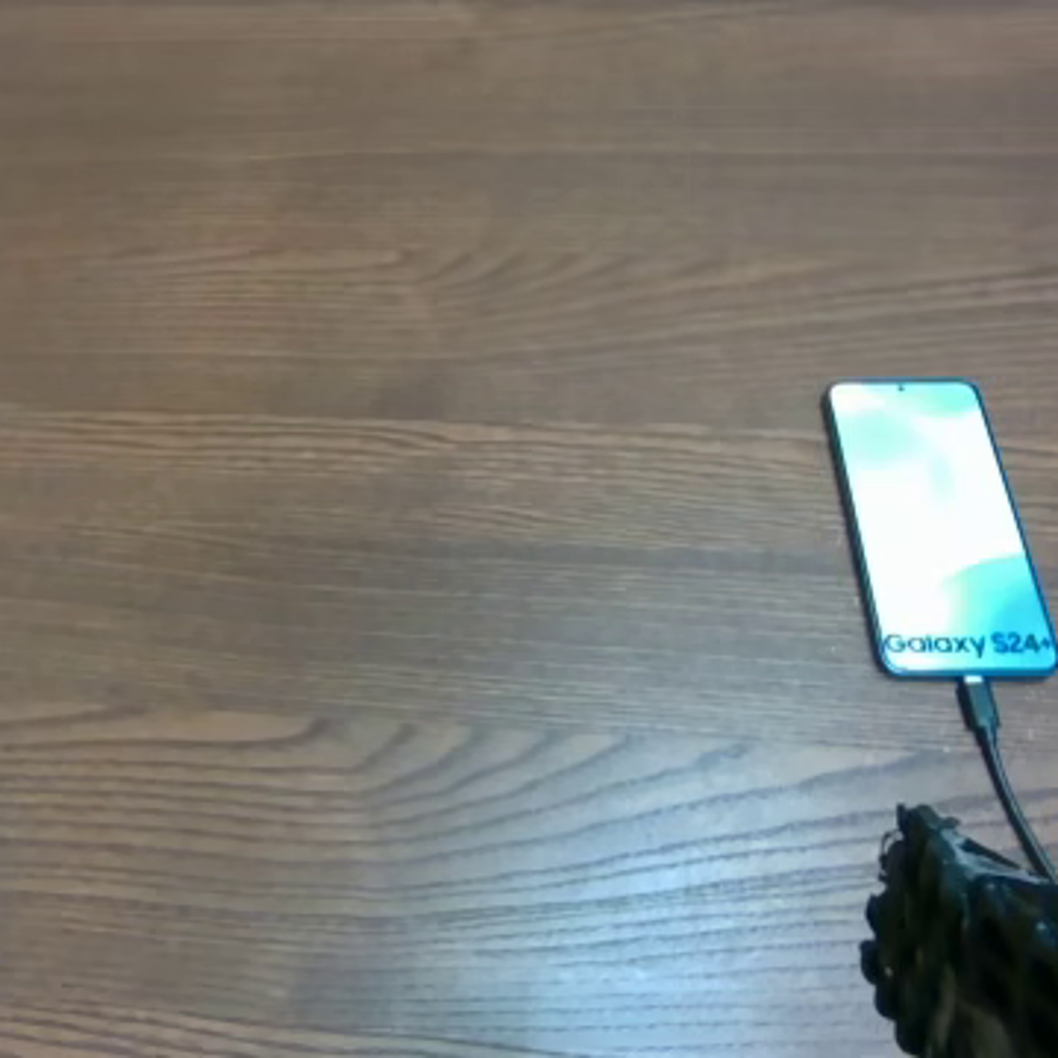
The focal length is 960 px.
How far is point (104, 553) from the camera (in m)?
0.463
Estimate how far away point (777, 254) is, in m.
0.543
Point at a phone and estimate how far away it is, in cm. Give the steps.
Pixel: (944, 559)
Opposite edges: (853, 549), (1014, 513)
Span in the image = √((1014 − 853)² + (549 − 513)²) = 165 px
True span ≈ 7.8 cm
Depth = focal length × true span ÷ span in the image = 960 × 7.8 ÷ 165 = 45.4 cm
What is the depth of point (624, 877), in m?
0.377
